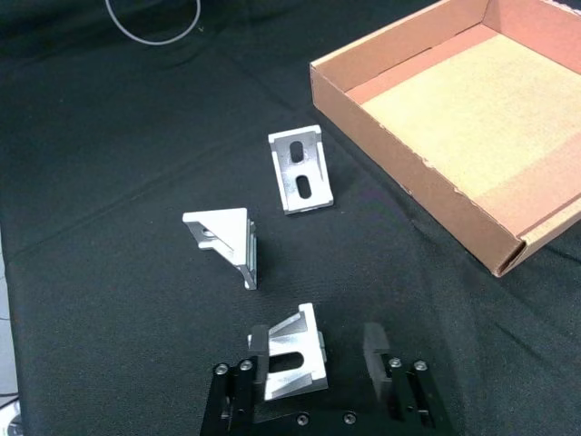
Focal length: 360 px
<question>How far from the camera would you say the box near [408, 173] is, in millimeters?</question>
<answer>237 millimeters.</answer>
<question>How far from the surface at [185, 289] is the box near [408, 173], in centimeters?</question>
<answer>16.5 centimeters.</answer>
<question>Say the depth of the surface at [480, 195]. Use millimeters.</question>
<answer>242 millimeters.</answer>
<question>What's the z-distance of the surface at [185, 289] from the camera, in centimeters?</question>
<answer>23.1 centimeters.</answer>
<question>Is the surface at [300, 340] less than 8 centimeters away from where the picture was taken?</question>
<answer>No.</answer>
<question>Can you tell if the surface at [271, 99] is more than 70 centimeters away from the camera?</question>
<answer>No.</answer>
